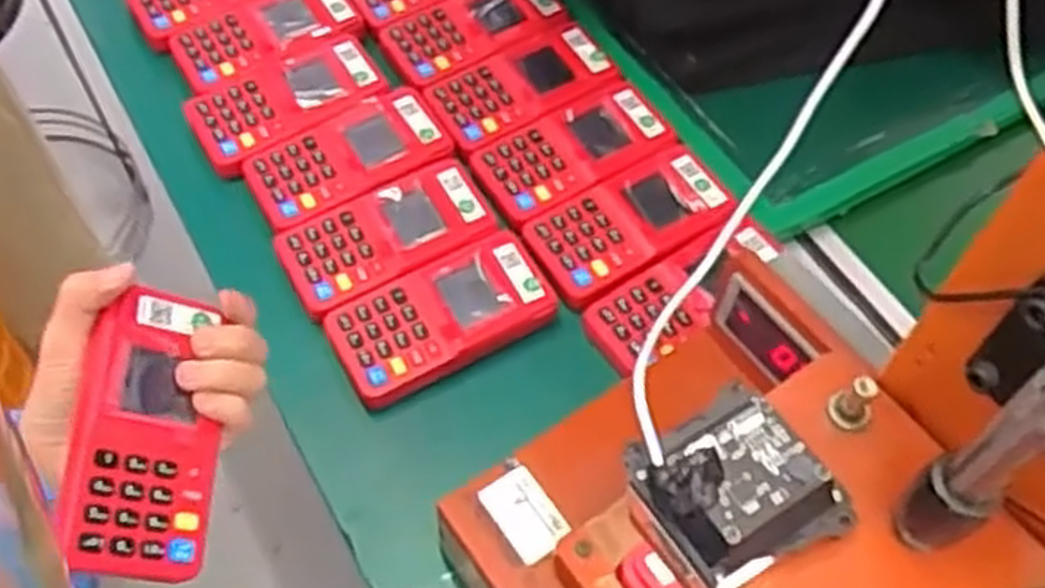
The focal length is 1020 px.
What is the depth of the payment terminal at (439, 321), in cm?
57.3
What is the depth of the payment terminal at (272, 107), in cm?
65.6
